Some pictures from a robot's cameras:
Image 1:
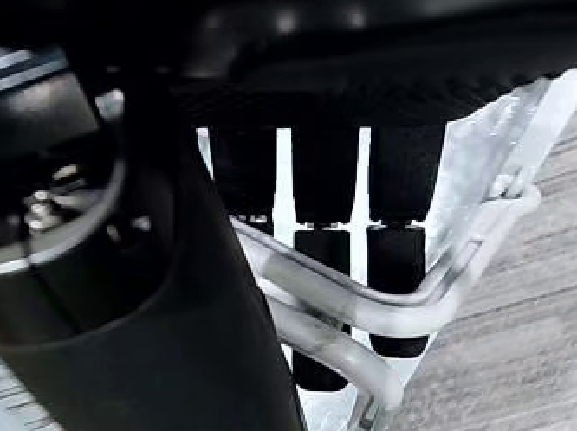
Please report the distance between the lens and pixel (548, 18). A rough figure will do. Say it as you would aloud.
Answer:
five centimetres
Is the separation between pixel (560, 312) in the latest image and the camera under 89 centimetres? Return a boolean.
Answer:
true
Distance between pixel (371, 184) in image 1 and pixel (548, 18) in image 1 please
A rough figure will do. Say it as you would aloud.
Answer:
six centimetres
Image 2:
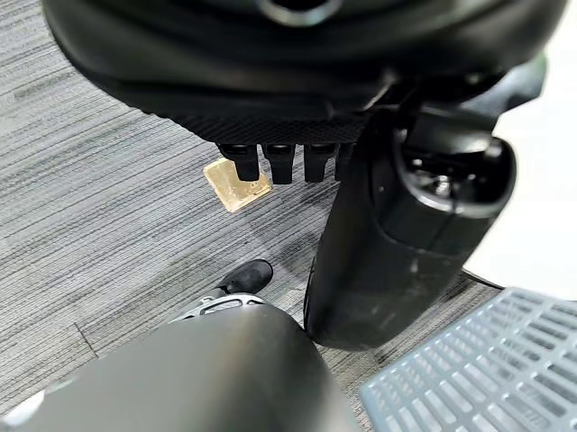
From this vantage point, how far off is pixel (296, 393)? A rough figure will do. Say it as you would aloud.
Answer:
seven centimetres
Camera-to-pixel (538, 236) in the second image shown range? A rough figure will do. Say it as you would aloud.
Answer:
thirty-one centimetres
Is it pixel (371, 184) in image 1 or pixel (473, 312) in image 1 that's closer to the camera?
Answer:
pixel (371, 184) in image 1
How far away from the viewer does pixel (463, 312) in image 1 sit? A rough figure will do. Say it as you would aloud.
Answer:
fifty-eight centimetres
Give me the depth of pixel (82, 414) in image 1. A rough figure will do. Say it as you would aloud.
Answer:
six centimetres
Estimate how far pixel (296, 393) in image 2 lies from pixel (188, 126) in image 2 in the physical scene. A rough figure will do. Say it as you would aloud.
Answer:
eight centimetres
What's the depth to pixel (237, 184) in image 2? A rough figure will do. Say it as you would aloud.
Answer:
sixty centimetres
